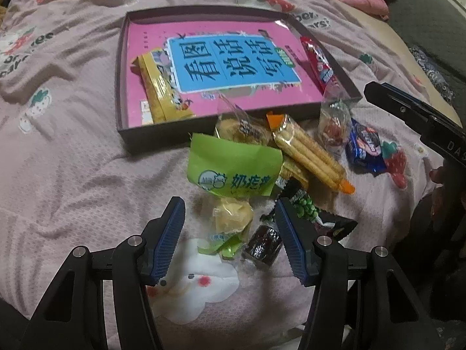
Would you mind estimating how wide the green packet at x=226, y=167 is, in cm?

3.8 cm

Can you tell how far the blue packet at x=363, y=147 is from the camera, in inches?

8.1 in

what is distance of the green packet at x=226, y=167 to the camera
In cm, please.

13.4 cm

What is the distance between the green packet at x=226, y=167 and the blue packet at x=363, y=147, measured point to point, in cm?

17.8 cm

